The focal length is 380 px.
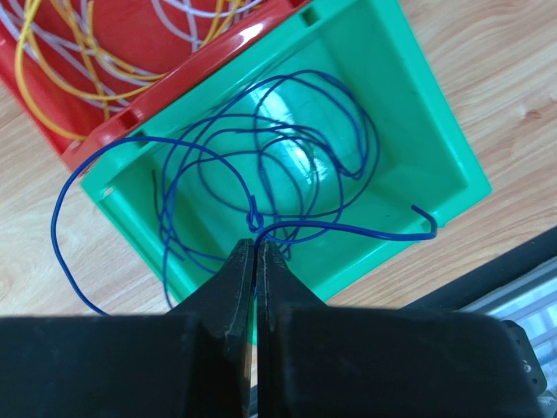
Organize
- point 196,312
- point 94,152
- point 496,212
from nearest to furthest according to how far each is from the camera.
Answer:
point 196,312 → point 94,152 → point 496,212

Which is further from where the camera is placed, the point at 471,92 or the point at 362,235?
the point at 471,92

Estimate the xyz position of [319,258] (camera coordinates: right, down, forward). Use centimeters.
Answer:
(2.3, 2.8, 21.5)

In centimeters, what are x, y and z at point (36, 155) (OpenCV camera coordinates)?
(-15.6, -3.4, 23.0)

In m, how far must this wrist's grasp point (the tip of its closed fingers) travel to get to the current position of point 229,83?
0.072

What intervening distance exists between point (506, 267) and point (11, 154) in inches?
14.19

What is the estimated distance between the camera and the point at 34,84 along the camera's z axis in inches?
7.16

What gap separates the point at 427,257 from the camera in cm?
28.0

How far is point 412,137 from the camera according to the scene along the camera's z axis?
206 mm

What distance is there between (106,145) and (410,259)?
8.60 inches

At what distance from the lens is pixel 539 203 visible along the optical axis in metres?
0.280

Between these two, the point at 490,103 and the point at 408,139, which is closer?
the point at 408,139

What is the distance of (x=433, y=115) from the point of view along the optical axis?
17.3 cm

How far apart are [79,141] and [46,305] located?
0.447 ft

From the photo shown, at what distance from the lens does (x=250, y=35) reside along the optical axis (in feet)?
0.512

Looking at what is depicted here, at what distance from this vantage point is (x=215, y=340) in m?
0.043

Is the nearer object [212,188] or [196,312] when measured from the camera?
[196,312]

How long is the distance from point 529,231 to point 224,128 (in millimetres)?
234

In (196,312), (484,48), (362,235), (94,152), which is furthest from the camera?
(484,48)

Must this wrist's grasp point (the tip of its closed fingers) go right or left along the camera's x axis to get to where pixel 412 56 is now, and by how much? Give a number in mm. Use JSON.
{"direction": "right", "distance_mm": 68}

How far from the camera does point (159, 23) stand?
21.7 cm

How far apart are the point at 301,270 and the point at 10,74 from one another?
7.37 inches

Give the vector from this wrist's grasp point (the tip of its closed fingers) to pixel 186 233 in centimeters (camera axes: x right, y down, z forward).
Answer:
(-4.7, -0.1, 8.2)

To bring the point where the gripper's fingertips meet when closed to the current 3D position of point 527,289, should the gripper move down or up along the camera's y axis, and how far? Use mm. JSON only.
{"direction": "down", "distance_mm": 45}

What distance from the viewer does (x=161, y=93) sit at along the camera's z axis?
0.518 feet

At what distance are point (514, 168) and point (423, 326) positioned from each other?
285mm

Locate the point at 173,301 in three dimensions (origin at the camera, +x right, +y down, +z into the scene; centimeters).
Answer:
(-7.6, 6.7, 26.5)
